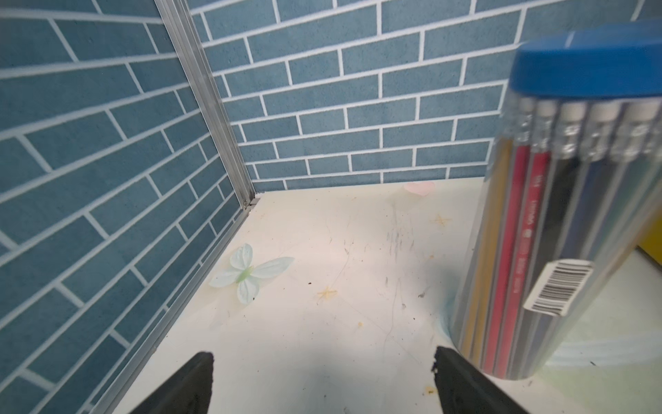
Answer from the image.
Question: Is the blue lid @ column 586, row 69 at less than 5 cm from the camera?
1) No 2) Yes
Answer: 1

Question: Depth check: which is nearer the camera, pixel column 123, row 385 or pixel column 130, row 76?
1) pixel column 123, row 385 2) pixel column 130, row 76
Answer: 1

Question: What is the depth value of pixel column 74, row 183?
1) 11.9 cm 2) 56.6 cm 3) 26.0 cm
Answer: 3

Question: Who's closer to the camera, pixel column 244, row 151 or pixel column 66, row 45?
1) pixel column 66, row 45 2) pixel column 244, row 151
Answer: 1

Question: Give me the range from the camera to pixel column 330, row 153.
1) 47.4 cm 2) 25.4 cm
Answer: 1

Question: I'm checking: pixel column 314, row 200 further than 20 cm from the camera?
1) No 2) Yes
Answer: 2

